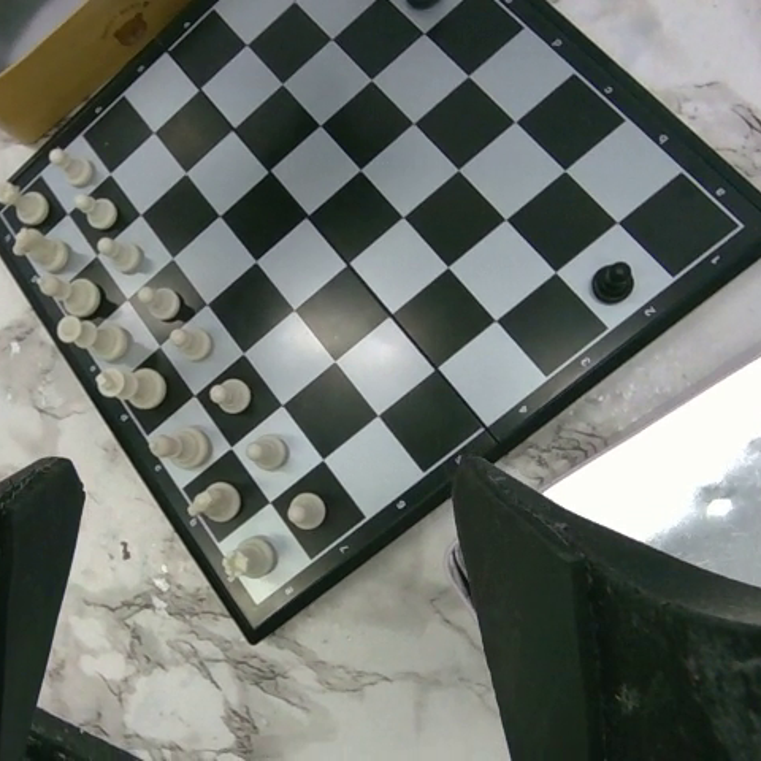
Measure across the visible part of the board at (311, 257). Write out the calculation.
True span ≈ 28.1 cm
Opposite edges: (105, 417), (588, 44)
Apparent span = √((588 − 105)² + (417 − 44)²) = 610 px
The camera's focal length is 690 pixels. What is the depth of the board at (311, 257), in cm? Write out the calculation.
Depth = focal length × true span / apparent span = 690 × 28.1 / 610 = 31.8 cm
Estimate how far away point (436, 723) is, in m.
0.297
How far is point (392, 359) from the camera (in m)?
0.306
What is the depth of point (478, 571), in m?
0.129
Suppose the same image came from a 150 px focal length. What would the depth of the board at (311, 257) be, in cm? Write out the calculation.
Depth = focal length × true span / apparent span = 150 × 28.1 / 610 = 6.9 cm
